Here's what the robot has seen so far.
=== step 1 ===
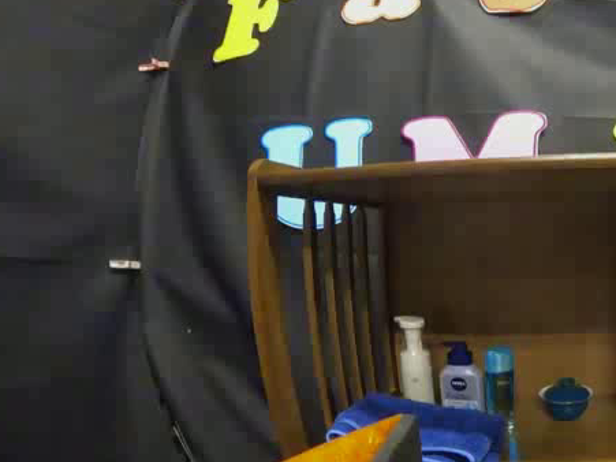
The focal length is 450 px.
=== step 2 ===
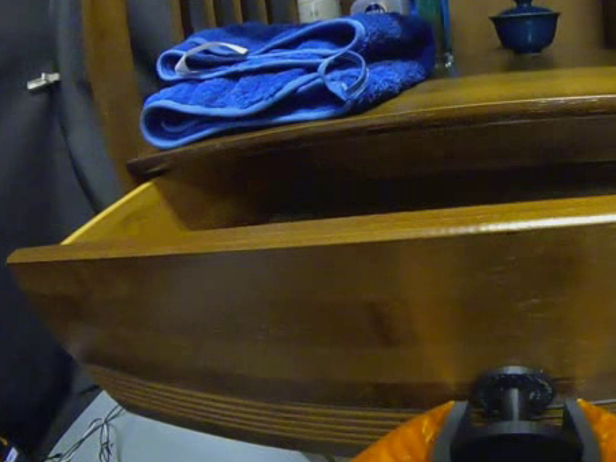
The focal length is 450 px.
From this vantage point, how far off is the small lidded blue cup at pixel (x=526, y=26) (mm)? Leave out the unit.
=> 341
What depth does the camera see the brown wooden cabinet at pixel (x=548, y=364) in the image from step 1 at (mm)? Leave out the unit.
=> 590
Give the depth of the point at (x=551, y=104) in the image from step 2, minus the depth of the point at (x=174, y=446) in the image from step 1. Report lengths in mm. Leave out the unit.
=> -1126
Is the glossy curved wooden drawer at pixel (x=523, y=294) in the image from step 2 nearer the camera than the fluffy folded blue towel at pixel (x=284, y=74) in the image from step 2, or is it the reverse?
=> glossy curved wooden drawer
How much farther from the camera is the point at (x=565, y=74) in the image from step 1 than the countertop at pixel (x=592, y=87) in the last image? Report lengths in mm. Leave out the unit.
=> 699
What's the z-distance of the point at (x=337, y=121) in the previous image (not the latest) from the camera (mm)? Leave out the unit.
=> 1141
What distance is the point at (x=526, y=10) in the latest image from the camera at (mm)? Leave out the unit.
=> 347
